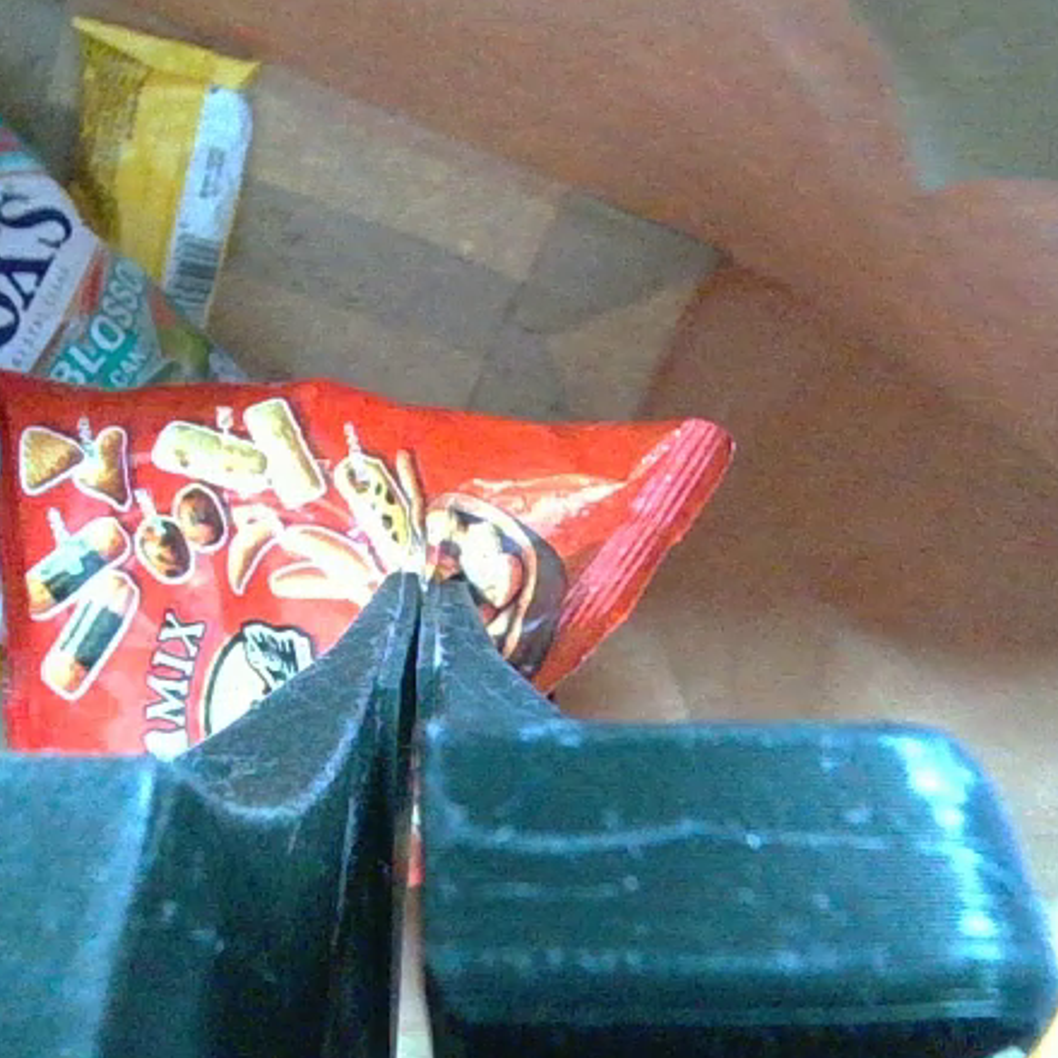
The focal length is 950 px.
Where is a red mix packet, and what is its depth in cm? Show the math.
Pixel: (253, 542)
Opposite edges: (1, 559), (648, 582)
Apparent size = √((648 - 1)² + (582 - 559)²) = 647 px
Actual size ≈ 11.6 cm
Distance = focal length · actual size / apparent size = 950 · 11.6 / 647 = 17.0 cm
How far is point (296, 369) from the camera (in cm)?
35.8
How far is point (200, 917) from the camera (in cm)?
3.9
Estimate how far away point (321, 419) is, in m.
0.16
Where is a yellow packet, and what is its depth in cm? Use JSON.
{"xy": [164, 152], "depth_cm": 28.9}
